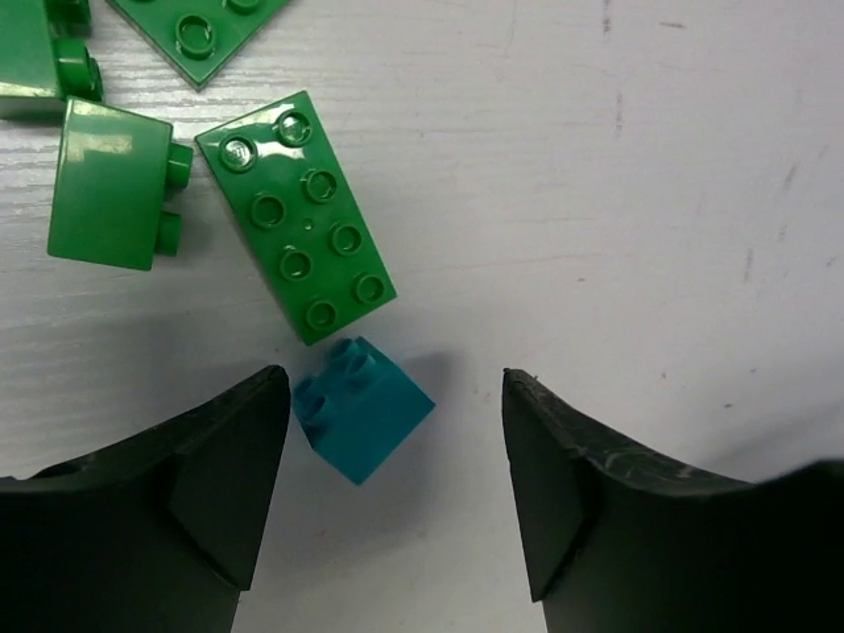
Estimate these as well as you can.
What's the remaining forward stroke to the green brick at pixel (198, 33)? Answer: 4.9 cm
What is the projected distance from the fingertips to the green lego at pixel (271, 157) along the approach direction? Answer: 3.7 cm
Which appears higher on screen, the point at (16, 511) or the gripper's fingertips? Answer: The gripper's fingertips
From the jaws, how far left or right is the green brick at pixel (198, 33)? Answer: 4.6 cm to the left
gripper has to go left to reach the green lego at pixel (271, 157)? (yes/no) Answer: Yes
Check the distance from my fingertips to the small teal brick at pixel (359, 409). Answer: 1.6 cm
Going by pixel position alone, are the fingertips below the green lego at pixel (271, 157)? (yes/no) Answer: Yes
